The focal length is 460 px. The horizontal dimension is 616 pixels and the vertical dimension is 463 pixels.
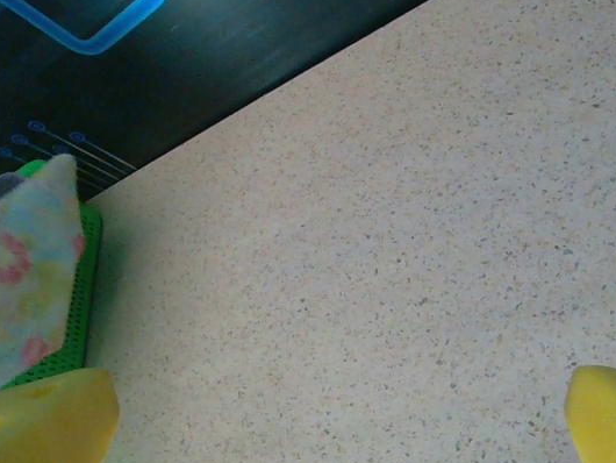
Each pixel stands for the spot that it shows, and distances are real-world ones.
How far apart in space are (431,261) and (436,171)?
7.4 centimetres

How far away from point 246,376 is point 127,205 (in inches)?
12.76

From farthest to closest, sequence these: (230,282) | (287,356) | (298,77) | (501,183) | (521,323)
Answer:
1. (298,77)
2. (230,282)
3. (287,356)
4. (501,183)
5. (521,323)

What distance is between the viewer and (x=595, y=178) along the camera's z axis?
28.5 centimetres

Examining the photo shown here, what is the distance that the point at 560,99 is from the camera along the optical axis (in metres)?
0.316

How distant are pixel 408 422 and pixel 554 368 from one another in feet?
0.331

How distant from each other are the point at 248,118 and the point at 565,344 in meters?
0.394

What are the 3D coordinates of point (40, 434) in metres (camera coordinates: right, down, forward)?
(-0.043, 0.033, 0.076)

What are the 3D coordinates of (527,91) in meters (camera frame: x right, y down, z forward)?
(0.167, -0.107, 0.334)

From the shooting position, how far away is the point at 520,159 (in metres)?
0.320

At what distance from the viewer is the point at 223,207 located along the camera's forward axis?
0.493m

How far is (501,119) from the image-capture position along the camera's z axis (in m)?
0.339

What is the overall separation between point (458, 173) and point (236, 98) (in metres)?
0.298

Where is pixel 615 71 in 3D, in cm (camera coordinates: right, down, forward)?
(21.4, -11.1, 30.0)

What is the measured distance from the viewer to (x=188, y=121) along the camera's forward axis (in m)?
0.562

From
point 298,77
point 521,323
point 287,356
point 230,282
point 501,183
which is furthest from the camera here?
point 298,77

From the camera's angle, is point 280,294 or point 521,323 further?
point 280,294

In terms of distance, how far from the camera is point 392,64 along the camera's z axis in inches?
16.66

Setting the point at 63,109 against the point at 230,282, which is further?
the point at 63,109

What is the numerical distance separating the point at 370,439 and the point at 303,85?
1.146 feet

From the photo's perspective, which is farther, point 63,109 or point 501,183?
point 63,109

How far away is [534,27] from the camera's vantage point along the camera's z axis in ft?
1.144

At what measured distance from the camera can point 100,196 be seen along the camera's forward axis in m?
0.662
